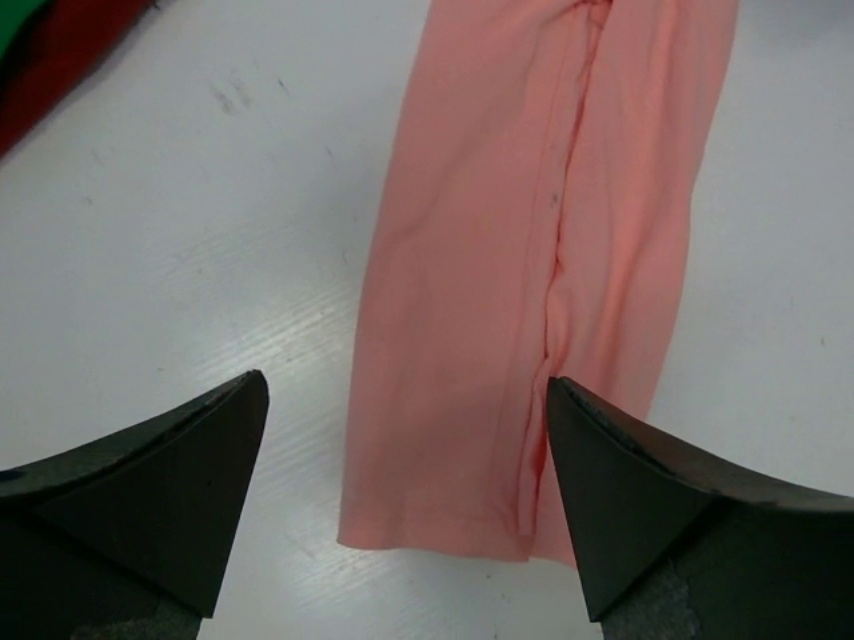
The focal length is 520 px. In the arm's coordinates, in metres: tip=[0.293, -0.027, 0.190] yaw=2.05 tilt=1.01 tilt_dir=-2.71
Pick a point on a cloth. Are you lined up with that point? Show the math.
Cloth: at (526, 263)
Where the gripper would land if lowered straight down: (394, 386)
Error right in the picture ≈ 0.084 m
Error up in the picture ≈ 0.081 m
Picture right, in the arm's axes = (cos(yaw), sin(yaw)) = (cos(2.05), sin(2.05)) = (-0.461, 0.887)
Picture up, in the arm's axes = (-sin(yaw), cos(yaw)) = (-0.887, -0.461)
Move = error right · picture right + error up · picture up = 0.084 · (-0.461, 0.887) + 0.081 · (-0.887, -0.461) = (-0.111, 0.037) m
Goal = tip + move = (0.293, -0.027) + (-0.111, 0.037) = (0.182, 0.010) m
Length of the move = √((-0.111)² + 0.037²) = 0.117 m
Lined up (within 0.02 m)? 0.117 ≥ 0.02, so no
